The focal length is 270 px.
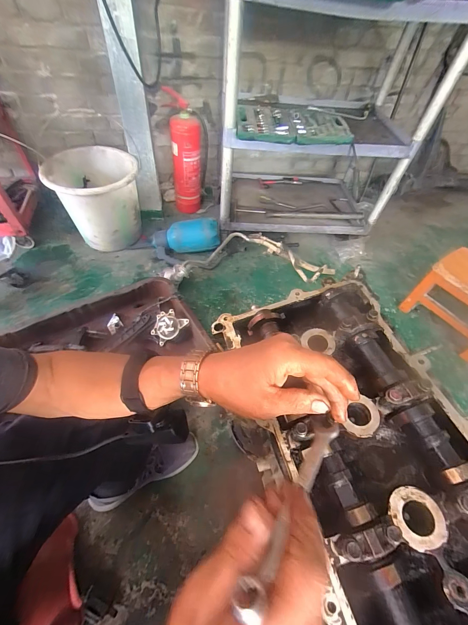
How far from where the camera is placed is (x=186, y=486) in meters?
0.671

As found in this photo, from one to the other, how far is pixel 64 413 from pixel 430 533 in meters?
0.371

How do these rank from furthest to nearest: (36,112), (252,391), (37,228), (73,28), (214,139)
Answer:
(214,139) > (37,228) > (36,112) > (73,28) > (252,391)

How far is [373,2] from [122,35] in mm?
639

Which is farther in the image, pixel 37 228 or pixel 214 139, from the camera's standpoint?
pixel 214 139

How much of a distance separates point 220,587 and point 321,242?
119.0cm

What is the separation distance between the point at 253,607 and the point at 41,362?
0.994 ft

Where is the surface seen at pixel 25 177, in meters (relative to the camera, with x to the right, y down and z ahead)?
(-0.863, -0.559, 1.104)

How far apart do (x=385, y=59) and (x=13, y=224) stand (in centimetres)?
153.8

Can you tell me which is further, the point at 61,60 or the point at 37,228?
the point at 37,228

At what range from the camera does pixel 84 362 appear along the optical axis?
308 millimetres

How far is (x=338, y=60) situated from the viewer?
99.4cm

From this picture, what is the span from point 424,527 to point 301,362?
0.167m

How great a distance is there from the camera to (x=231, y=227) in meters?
1.123

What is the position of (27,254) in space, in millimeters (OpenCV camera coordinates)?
(-823, -232, 1063)

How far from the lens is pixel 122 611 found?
526mm

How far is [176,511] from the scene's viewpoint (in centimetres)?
63.7

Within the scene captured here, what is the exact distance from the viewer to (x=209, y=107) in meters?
1.074

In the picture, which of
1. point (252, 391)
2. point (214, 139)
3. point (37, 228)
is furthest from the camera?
point (214, 139)

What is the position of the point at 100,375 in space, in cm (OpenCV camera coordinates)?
(-14.6, 6.9, 29.3)

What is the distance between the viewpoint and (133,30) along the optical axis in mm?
720

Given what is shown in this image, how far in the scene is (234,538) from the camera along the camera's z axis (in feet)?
0.503

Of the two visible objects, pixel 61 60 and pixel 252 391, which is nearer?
pixel 252 391
